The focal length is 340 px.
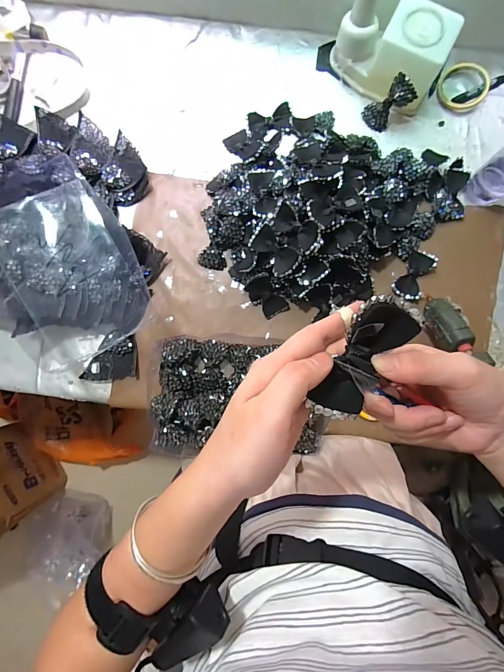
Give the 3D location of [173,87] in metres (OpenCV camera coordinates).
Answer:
(-0.158, -0.500, 0.693)

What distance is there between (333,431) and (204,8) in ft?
2.879

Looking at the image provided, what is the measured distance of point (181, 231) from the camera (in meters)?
0.683

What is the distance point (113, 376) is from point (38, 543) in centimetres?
102.3

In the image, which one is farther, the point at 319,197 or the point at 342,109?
the point at 342,109

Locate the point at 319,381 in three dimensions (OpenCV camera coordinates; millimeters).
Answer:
(42, 28, 215)

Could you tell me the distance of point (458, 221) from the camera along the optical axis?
667 millimetres

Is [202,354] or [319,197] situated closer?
[319,197]

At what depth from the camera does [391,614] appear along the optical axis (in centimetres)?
26.4

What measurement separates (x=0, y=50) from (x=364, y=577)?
3.305 feet

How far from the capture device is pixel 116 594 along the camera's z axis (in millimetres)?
244

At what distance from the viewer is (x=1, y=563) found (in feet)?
4.388

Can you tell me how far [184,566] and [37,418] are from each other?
121.5 cm

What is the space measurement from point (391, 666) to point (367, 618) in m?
0.035

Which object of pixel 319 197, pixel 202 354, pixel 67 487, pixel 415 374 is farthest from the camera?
pixel 67 487

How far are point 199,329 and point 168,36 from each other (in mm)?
603

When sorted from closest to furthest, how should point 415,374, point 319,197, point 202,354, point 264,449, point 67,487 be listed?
1. point 264,449
2. point 415,374
3. point 319,197
4. point 202,354
5. point 67,487

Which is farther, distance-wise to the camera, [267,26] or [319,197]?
[267,26]

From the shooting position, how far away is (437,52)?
57.7 centimetres

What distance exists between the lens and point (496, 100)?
2.221 feet

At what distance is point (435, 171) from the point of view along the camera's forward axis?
65.4cm

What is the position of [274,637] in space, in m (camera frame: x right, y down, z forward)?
(0.017, 0.232, 0.265)

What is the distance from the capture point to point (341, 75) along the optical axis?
0.685m
